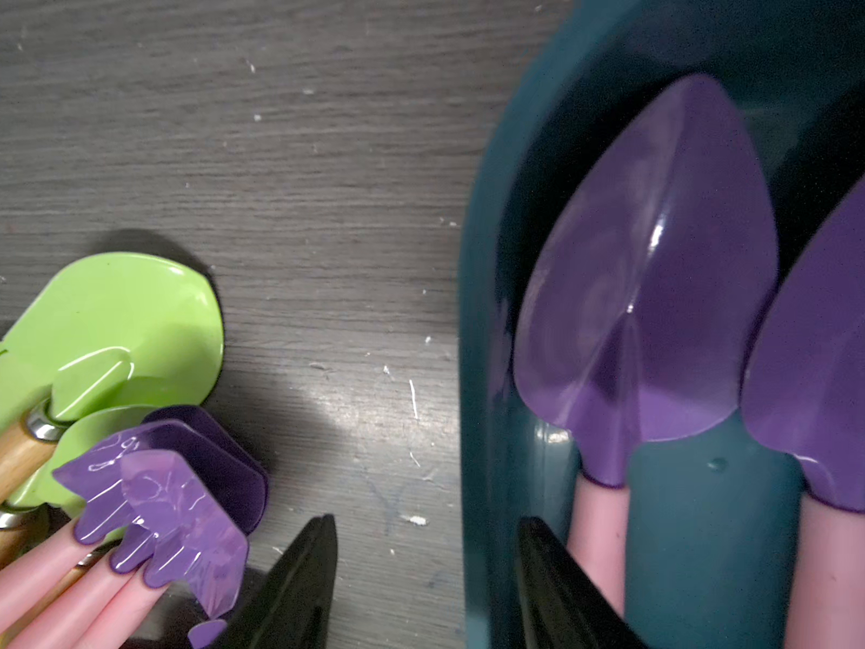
Listing them right to left as the camera sees them, which should I name first, the purple blade at pixel (654, 269) or the yellow handle at pixel (6, 463)? -> the purple blade
Is a right pan the correct fix for the yellow handle at pixel (6, 463) being off-centre? -> no
Pushed sideways the short way to the frame's border, which border does the purple blade at pixel (654, 269) hit, left or right? -> right
